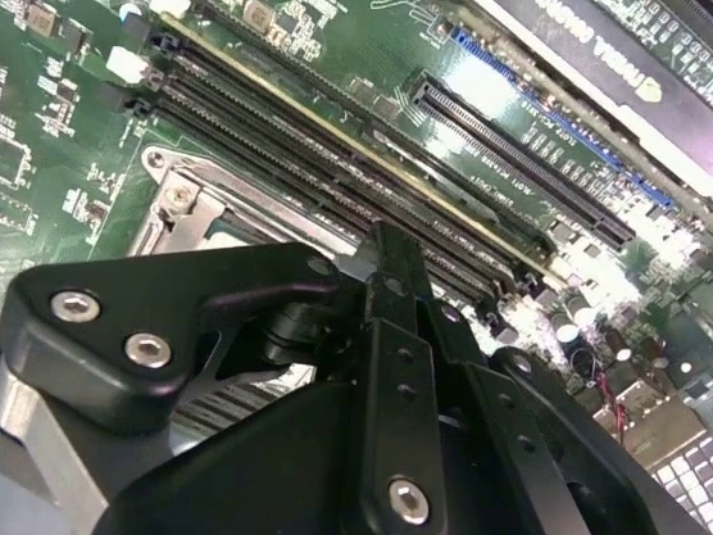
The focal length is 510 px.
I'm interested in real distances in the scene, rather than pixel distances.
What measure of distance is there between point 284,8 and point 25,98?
3.50 inches

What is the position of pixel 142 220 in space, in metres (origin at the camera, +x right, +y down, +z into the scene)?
(-0.076, -0.017, 0.180)

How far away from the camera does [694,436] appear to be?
0.603 feet

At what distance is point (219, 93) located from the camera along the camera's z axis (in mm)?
159

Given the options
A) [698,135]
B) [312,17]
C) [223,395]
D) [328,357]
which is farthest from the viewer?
[223,395]

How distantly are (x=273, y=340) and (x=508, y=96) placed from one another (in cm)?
10.7

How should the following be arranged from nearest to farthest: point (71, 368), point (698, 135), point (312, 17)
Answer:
point (71, 368) < point (698, 135) < point (312, 17)

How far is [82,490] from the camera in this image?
6.5cm

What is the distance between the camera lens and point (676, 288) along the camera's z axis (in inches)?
7.63

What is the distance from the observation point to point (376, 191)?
6.86 inches

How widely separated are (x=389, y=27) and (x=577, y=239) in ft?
0.321

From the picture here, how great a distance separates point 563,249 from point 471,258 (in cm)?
3.5

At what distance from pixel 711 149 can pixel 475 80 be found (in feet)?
0.253

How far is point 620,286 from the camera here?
0.194 metres

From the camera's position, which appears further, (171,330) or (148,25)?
(148,25)

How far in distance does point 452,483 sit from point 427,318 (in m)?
0.049

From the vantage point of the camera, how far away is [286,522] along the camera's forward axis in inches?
2.45

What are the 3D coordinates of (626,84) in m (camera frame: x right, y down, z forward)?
(0.048, -0.032, 0.090)

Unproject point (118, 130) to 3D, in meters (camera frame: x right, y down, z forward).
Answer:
(-0.078, -0.045, 0.167)

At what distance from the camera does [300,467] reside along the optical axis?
7.1cm

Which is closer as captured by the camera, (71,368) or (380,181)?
(71,368)

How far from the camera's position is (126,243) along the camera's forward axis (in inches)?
7.41

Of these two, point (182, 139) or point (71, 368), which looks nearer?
point (71, 368)
